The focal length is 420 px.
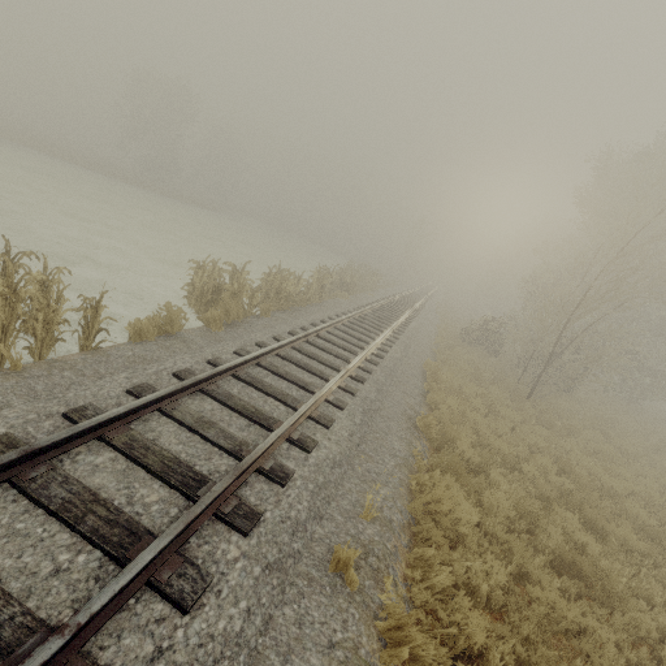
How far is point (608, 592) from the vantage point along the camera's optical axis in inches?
264

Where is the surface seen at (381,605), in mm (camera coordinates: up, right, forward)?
(-2761, 481, 4443)

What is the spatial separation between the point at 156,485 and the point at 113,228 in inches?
737

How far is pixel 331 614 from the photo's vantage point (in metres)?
3.99

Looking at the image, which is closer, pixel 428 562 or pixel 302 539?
pixel 302 539

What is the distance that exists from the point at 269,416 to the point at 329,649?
10.7 feet

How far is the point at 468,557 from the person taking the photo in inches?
241

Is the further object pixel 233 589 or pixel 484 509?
pixel 484 509

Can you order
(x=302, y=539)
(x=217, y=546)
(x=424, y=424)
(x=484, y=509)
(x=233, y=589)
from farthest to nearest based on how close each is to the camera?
(x=424, y=424)
(x=484, y=509)
(x=302, y=539)
(x=217, y=546)
(x=233, y=589)

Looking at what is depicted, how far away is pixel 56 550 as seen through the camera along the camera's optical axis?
324 centimetres

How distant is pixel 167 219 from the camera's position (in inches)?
1166

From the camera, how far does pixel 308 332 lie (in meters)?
11.3

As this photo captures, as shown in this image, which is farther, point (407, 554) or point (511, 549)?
point (511, 549)

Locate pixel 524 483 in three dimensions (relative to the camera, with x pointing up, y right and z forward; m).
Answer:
(-3.25, 4.16, 9.53)

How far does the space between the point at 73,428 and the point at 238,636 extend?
251cm

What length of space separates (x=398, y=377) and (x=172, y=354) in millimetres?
6716

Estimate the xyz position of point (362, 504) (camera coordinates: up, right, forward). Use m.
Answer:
(-2.29, 0.38, 5.78)

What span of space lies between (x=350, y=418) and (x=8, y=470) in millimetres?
5321

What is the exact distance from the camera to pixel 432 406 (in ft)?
38.0

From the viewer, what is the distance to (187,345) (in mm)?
8229

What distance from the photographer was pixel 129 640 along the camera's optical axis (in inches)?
115

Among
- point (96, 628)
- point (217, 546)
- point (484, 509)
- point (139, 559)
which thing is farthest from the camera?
point (484, 509)

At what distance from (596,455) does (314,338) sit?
9.19 m
